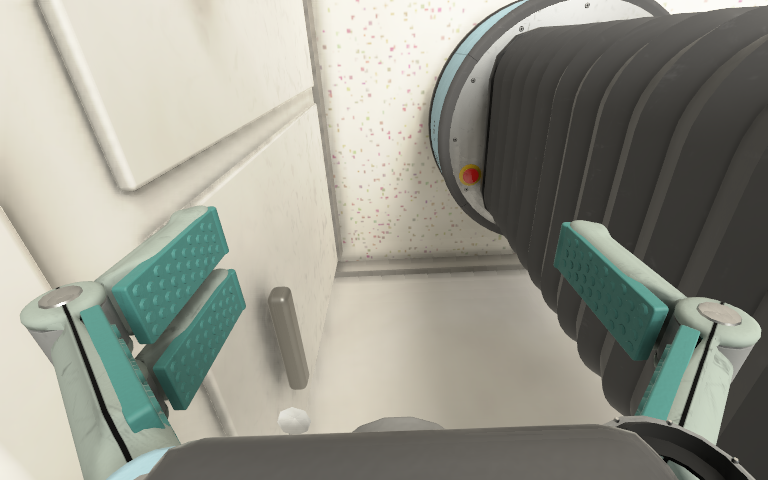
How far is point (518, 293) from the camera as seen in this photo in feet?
3.255

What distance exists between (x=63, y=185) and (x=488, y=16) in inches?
32.39

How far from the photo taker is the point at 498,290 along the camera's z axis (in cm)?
100.9

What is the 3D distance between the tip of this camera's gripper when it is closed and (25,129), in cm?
19.2

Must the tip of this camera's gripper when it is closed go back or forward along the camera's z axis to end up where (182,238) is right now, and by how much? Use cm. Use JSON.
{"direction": "back", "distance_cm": 2.9}

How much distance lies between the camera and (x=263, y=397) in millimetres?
428

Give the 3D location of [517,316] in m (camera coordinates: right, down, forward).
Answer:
(0.342, 0.196, 0.911)

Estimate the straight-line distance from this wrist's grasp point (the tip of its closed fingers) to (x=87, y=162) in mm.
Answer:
199

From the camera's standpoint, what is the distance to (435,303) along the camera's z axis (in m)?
0.973

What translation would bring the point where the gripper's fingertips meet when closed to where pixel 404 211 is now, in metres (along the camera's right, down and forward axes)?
(0.058, -0.090, 0.933)

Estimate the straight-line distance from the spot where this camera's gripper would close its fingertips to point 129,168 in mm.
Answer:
195

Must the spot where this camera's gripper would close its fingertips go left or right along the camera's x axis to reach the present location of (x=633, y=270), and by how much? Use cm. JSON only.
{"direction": "right", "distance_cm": 6.5}

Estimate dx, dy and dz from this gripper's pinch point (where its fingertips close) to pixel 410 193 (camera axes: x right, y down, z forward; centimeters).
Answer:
(7.4, -14.0, 90.6)

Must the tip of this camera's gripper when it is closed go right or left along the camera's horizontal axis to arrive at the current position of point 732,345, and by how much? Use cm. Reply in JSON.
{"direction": "right", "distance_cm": 7.1}

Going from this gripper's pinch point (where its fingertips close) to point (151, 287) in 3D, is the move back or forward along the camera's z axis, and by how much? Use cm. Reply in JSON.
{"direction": "back", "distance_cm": 4.3}

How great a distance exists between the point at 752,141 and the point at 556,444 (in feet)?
0.893

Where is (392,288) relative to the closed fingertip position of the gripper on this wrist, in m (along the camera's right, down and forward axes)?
(0.022, 0.138, 0.910)

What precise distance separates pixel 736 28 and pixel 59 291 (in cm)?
38.2

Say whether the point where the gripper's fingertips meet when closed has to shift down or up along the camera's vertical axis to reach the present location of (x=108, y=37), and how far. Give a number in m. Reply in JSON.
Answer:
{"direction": "up", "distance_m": 0.125}

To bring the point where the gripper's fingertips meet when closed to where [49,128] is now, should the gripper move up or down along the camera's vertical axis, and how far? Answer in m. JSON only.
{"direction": "up", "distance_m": 0.062}
